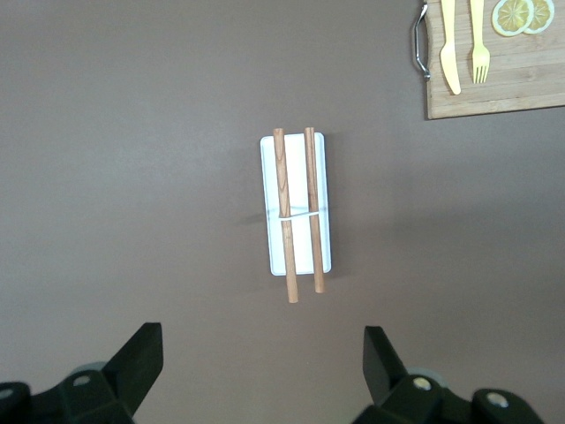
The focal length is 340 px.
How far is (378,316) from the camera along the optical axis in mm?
618

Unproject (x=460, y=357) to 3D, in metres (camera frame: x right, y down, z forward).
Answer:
(0.323, 0.261, 0.626)

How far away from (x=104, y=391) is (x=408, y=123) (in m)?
0.571

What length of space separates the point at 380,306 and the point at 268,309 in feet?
0.664

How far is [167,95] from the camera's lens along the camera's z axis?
1.862 feet

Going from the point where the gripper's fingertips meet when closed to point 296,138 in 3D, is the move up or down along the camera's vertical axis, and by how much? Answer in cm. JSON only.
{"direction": "up", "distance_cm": 19.0}

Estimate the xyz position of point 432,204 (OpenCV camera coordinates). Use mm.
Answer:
(252, -19, 585)

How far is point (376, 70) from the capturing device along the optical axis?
555 millimetres

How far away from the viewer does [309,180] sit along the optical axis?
0.484 metres

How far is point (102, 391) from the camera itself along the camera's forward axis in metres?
0.099

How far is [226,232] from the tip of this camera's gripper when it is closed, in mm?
447

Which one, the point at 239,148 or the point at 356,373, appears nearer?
the point at 239,148

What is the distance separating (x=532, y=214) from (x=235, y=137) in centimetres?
52.6

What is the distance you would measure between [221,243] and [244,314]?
0.450 feet

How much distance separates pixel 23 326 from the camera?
634mm

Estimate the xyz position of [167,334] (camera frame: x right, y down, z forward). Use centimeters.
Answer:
(-21.9, 22.0, 63.2)

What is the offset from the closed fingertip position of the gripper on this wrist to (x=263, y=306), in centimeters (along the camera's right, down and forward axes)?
(-2.9, 10.1, 45.5)

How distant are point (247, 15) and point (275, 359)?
599 mm

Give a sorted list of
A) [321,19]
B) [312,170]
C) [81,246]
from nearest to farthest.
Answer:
[312,170], [321,19], [81,246]

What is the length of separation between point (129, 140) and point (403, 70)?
470mm

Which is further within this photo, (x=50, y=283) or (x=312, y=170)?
(x=50, y=283)

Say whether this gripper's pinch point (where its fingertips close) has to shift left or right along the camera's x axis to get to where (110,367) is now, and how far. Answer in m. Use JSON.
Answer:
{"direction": "left", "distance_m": 0.049}

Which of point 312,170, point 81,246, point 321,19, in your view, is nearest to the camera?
point 312,170

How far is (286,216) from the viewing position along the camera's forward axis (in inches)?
18.21

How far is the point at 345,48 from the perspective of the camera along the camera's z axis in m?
0.551

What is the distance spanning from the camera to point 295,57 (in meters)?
0.555
